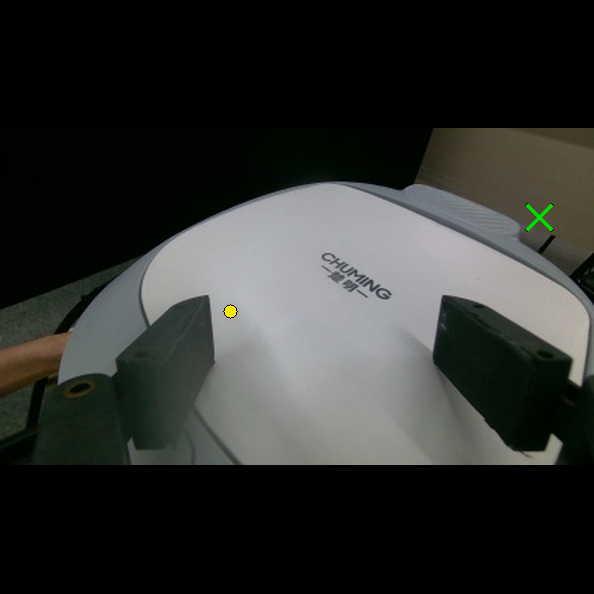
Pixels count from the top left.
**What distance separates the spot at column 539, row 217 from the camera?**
~130.1 centimeters.

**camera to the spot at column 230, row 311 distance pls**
~12.8 centimeters.

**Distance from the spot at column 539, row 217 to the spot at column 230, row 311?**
~163.0 centimeters.

